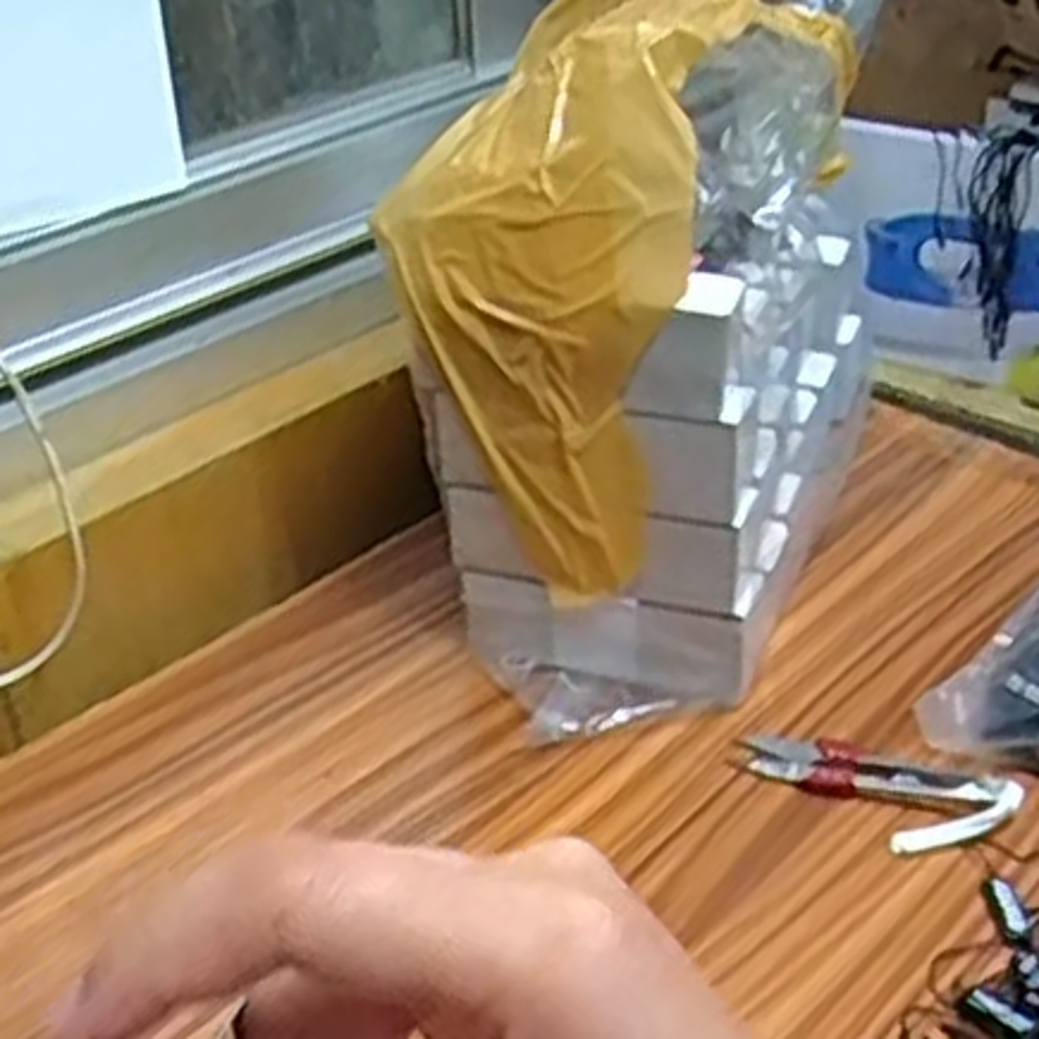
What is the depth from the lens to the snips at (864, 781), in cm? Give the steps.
Opposite edges: (738, 755), (1019, 811)
Actual span parallel to the image plane ≈ 10.8 cm
Span in pixels = √((1019 − 738)² + (811 − 755)²) = 287 px
Focal length ≈ 1520 px
Distance from the camera = focal length × actual span ÷ span in pixels = 1520 × 10.8 ÷ 287 = 57.2 cm
